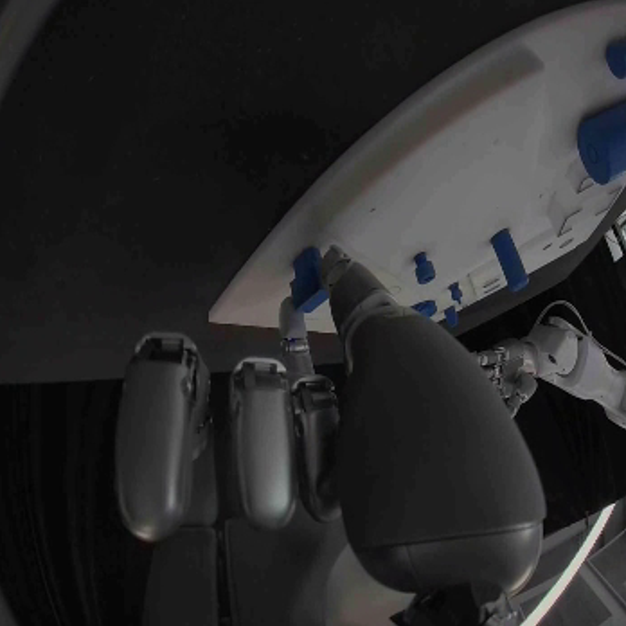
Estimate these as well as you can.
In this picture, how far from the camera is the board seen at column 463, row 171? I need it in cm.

Approximately 8.9 cm

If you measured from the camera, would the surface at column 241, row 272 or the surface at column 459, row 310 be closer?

The surface at column 241, row 272

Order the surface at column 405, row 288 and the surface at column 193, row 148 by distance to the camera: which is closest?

The surface at column 193, row 148

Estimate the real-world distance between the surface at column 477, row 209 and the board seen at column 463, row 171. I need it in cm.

Approximately 3.9 cm

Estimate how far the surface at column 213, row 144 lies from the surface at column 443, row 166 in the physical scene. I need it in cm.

Approximately 9.1 cm

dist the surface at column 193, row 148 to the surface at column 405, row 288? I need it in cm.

Approximately 20.5 cm

